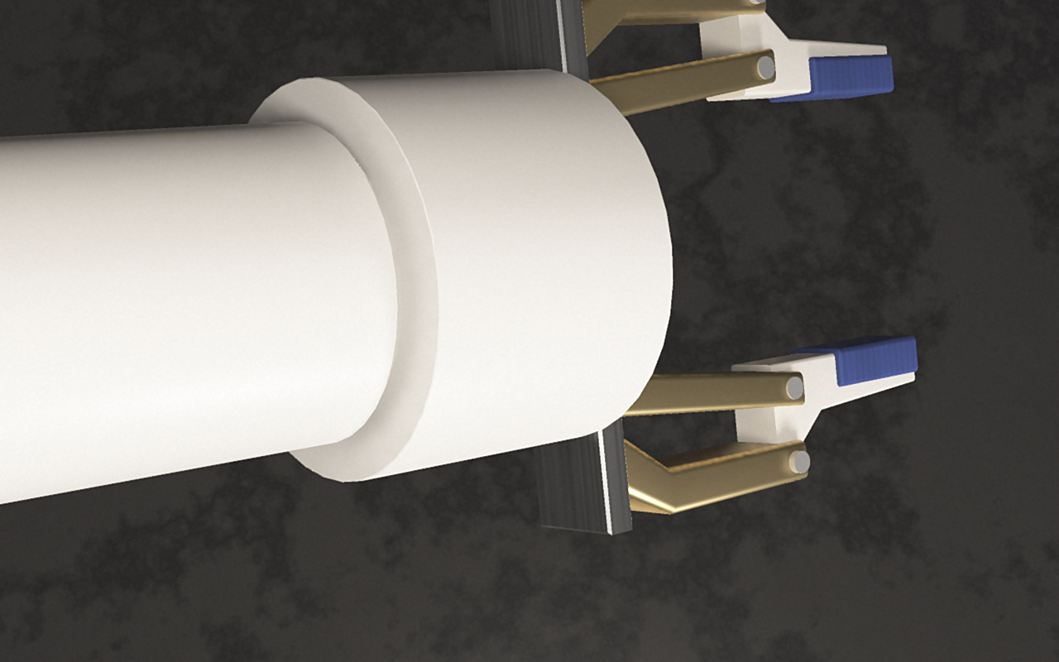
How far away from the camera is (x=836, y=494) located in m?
1.393

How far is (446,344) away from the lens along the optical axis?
0.280 meters

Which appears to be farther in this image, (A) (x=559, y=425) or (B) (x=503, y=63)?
(B) (x=503, y=63)

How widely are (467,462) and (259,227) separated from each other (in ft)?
3.740

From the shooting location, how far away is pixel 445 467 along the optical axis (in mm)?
1401

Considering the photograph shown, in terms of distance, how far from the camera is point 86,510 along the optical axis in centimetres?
139.4

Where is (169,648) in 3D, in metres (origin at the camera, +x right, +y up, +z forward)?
(-0.273, -0.240, 1.367)

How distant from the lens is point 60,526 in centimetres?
139.1

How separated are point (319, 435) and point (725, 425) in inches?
44.69

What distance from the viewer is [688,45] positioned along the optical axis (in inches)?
58.54

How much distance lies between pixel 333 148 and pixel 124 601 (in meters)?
1.150

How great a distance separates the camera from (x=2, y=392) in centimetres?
24.3

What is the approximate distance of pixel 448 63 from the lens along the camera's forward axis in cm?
148.4

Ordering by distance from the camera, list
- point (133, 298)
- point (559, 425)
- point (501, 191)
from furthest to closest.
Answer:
point (559, 425)
point (501, 191)
point (133, 298)

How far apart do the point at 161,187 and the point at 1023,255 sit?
1.261 m

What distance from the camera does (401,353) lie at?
28.7cm

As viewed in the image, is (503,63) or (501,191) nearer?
(501,191)

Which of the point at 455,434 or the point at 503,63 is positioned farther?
the point at 503,63

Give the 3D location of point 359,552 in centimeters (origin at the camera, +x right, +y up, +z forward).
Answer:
(-13.0, -17.0, 138.5)

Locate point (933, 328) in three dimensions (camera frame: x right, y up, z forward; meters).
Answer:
(0.319, 0.002, 1.426)

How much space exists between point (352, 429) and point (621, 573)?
1.104 m

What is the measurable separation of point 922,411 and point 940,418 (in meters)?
0.014

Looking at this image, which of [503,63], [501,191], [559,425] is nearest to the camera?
[501,191]
